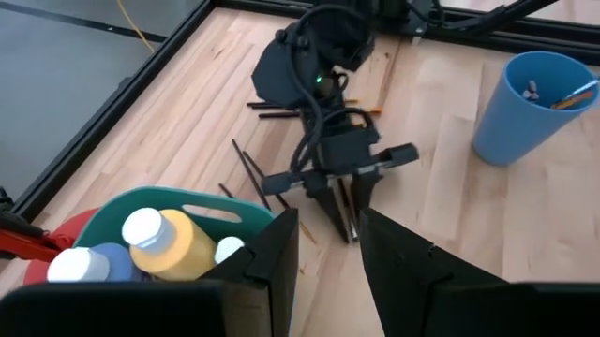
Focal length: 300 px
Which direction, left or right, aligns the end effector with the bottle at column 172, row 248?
Left.

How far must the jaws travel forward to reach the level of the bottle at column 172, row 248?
9 centimeters.

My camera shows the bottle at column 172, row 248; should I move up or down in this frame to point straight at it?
Down.

